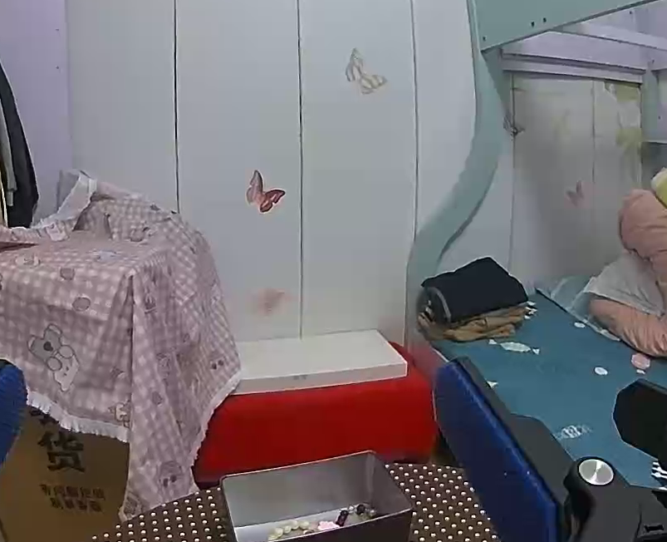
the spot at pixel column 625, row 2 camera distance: 3.0 ft
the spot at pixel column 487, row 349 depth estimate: 5.0 ft
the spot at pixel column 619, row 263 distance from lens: 5.2 ft
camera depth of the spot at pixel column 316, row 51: 5.2 ft
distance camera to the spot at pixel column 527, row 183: 6.0 ft
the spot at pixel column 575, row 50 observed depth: 5.7 ft
